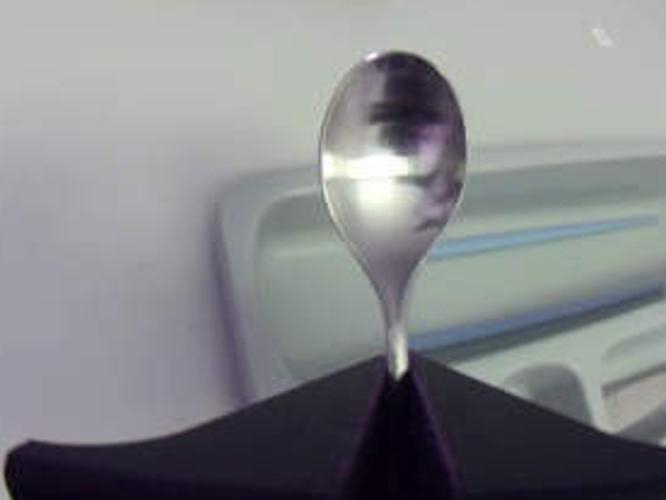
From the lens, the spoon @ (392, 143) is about 11 cm away.
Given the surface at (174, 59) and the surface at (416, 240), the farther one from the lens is the surface at (174, 59).
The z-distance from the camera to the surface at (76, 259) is 20 cm.
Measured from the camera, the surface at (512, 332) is 24 cm away.
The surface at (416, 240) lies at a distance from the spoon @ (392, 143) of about 2 cm.
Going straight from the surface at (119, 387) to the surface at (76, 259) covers 5 cm.
